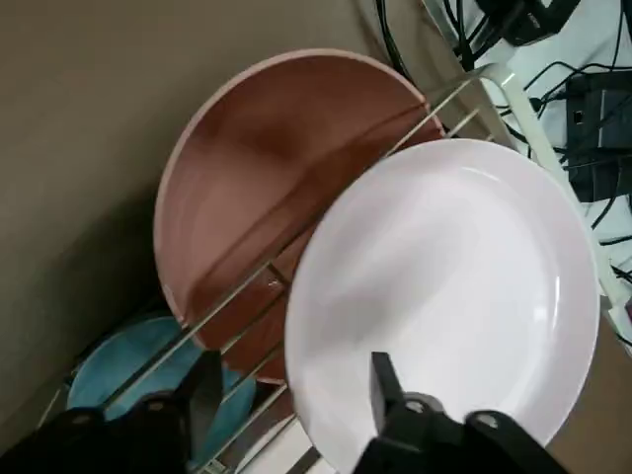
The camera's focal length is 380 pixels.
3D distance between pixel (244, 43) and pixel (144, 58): 0.08 m
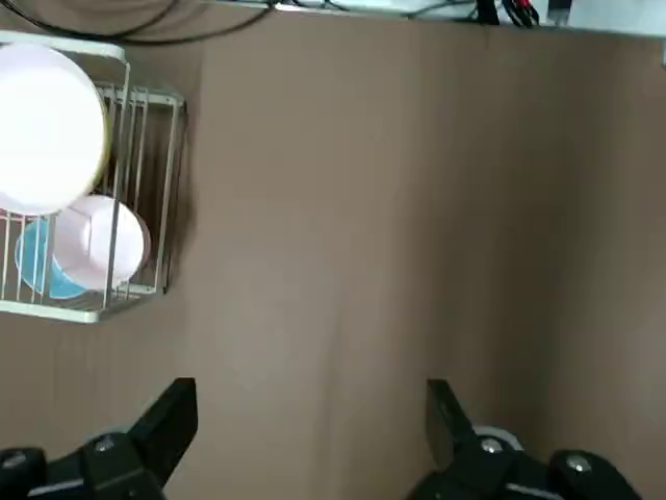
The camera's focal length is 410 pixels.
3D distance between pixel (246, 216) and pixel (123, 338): 0.27 m
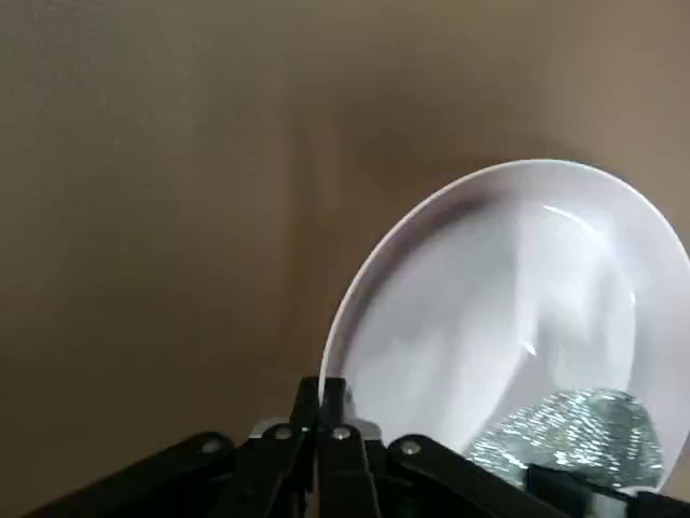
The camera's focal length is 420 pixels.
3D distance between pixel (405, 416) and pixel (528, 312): 0.07 m
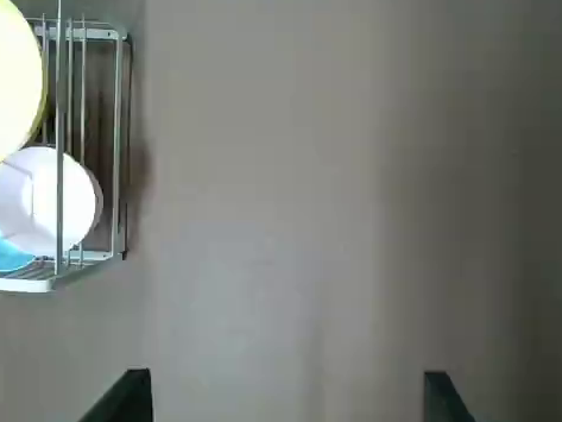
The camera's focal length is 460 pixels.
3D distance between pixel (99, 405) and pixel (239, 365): 0.53 m
